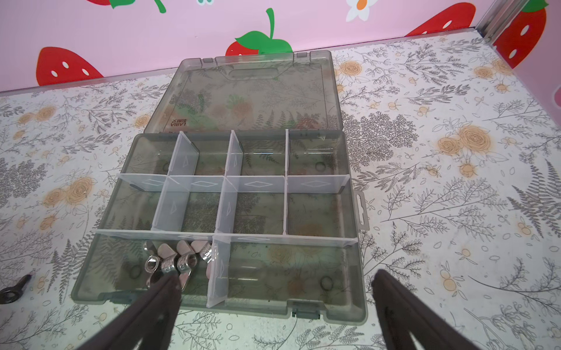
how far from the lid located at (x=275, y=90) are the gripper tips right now 13.0 in.
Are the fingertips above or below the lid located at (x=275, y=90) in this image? Below.
